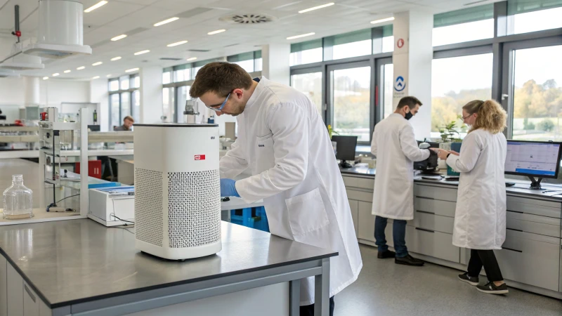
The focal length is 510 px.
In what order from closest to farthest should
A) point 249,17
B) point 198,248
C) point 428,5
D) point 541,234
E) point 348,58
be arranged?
point 198,248
point 541,234
point 428,5
point 249,17
point 348,58

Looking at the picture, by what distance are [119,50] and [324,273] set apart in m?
9.81

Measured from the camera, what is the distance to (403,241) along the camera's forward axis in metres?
4.58

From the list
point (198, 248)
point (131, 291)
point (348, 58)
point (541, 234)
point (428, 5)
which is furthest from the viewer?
point (348, 58)

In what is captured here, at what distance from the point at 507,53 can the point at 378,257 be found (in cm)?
286

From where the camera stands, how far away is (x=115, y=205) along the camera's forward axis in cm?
236

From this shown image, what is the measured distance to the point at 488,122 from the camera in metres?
3.76

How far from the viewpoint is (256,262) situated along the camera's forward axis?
5.48ft

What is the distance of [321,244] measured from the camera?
2027mm

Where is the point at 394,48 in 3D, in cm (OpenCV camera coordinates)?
(144, -139, 643)

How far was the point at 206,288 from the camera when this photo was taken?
1.54 meters

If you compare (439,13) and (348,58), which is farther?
(348,58)

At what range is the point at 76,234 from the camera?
216cm

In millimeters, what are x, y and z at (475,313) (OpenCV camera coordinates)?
(1304, 1044, 3400)

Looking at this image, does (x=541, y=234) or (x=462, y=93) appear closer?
(x=541, y=234)

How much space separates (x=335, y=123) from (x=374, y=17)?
2.38 m

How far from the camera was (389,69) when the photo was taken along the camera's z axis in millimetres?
7562

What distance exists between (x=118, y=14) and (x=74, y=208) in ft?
15.9

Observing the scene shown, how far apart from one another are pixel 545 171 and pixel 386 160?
129cm

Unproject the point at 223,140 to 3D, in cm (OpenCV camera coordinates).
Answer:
(-78, -24, 680)

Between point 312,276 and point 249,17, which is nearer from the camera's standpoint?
point 312,276

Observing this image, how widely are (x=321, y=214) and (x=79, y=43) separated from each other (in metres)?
3.34

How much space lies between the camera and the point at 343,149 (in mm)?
5973
